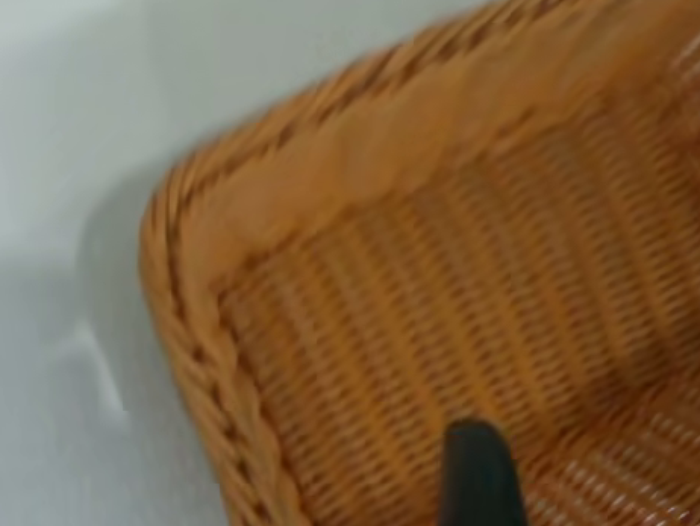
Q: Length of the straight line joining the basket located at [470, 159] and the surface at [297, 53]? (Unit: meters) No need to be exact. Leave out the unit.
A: 0.08
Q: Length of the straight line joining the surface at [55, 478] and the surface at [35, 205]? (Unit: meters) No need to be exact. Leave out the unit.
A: 0.10
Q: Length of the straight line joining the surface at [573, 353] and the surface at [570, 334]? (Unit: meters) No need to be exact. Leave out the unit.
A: 0.01
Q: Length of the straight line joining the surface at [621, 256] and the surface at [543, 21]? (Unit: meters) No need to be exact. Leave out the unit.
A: 0.13
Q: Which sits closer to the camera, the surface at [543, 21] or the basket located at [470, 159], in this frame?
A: surface at [543, 21]
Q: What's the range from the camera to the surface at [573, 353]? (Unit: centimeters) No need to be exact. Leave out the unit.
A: 40
